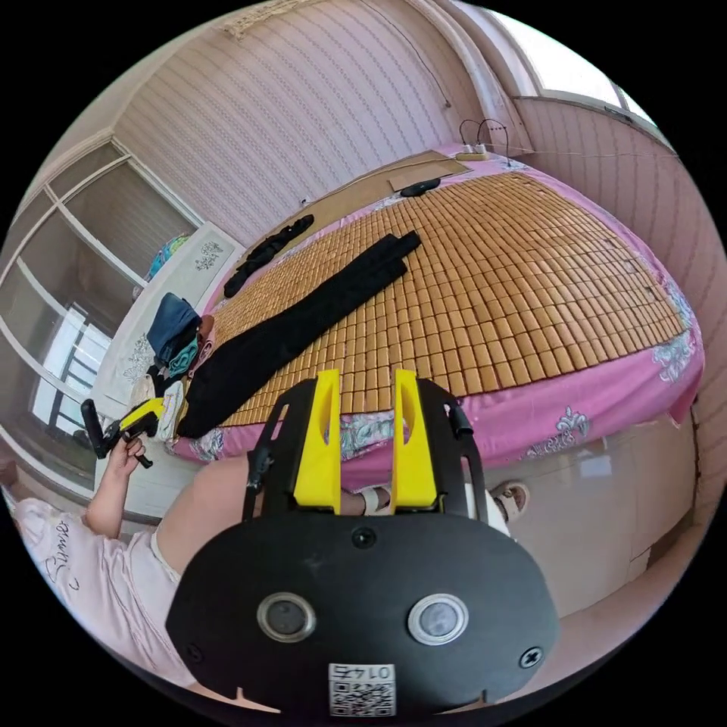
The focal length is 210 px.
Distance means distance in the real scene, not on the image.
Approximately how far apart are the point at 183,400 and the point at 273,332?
0.739 meters

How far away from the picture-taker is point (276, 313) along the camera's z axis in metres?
0.736

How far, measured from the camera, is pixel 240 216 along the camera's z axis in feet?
5.091

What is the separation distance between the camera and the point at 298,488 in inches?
2.39

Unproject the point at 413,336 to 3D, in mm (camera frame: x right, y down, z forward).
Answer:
(91, -66, 392)

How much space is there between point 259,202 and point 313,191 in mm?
540

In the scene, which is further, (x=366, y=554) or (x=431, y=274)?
(x=431, y=274)

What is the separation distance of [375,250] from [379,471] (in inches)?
23.05

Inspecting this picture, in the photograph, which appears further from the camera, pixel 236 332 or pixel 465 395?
pixel 236 332

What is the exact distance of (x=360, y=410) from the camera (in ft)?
1.237

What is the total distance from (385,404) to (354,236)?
69.4cm

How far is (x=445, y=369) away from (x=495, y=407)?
0.335 ft

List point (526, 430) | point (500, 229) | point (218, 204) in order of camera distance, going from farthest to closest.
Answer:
point (218, 204)
point (500, 229)
point (526, 430)

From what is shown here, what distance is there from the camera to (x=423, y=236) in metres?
0.529

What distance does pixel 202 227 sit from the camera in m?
1.425

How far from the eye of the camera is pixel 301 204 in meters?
1.549

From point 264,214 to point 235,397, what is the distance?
1969mm

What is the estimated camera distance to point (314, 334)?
0.531 m

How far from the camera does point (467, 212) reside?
1.630 feet

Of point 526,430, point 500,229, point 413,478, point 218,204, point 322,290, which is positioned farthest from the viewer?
point 218,204

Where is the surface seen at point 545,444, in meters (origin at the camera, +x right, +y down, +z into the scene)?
(0.267, 0.108, 0.236)

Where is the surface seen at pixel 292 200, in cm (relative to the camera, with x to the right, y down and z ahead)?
(-66.7, -155.9, 150.4)

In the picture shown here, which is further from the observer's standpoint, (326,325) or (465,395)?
(326,325)
